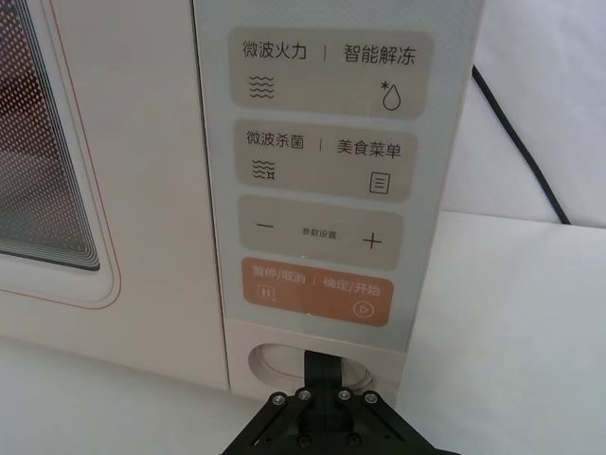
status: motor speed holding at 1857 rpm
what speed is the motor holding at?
the motor is holding at 1857 rpm.
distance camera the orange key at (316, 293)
Looks like 14.5cm.
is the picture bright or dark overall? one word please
bright
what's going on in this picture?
a black gripper is reaching toward the round handle area at the bottom of a white microwave's control panel, which has buttons labelled in chinese.
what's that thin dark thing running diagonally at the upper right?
it looks like a black cable or cord against the white background.
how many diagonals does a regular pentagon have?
a regular pentagon has five diagonals.
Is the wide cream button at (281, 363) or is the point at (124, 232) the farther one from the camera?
My answer is the wide cream button at (281, 363).
